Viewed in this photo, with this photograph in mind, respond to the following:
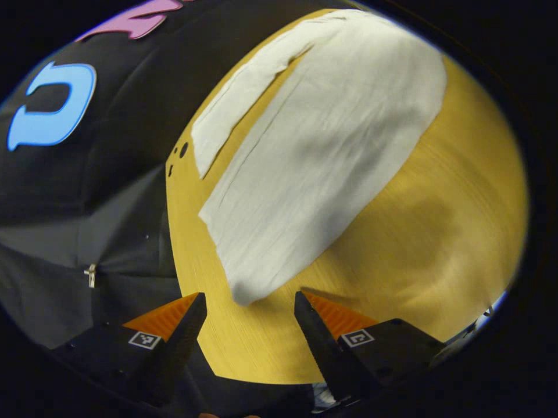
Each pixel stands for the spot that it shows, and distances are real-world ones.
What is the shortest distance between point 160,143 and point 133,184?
199 mm

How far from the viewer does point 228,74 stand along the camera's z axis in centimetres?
40.7

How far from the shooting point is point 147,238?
57.7 cm

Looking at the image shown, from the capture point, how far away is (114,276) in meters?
0.442

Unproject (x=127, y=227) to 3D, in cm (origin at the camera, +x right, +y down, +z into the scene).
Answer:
(-55.6, 7.5, 51.5)

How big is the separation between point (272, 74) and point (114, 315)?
2.893 ft

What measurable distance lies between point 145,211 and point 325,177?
0.672 meters

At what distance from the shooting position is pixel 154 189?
0.572 metres

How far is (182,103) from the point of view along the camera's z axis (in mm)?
416

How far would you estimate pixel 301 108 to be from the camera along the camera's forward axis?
19.6cm

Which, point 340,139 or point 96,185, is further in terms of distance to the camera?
point 96,185

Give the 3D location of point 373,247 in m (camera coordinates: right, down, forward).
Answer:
(0.070, 0.031, 0.121)

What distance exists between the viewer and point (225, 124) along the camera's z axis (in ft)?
1.005

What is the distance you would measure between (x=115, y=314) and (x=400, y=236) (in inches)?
30.54

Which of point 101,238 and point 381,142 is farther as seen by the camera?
point 101,238

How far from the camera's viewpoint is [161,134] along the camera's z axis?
46.5 cm

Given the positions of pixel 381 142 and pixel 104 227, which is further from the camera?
pixel 104 227

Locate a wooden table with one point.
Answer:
[429, 232]
